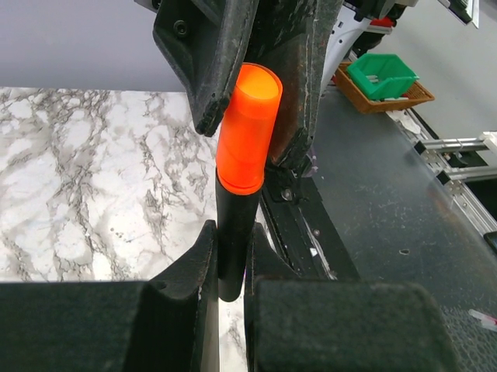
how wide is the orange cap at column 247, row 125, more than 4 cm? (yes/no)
no
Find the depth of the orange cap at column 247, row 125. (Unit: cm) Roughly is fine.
8 cm
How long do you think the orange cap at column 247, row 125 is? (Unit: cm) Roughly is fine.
4 cm
